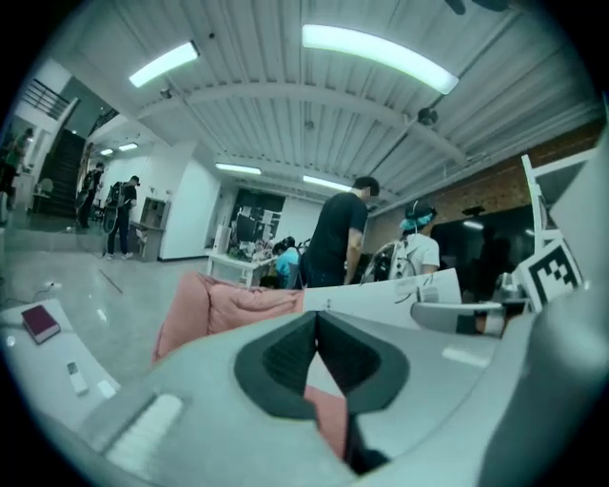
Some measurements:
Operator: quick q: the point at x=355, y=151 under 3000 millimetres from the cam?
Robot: Yes.
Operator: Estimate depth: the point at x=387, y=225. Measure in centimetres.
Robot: 334.3
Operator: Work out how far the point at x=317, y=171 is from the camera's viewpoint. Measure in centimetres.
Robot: 307.6
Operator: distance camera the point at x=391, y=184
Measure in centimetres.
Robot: 282.7
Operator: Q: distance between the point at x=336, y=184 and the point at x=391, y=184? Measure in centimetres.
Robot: 128.3
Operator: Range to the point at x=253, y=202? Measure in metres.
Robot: 4.023
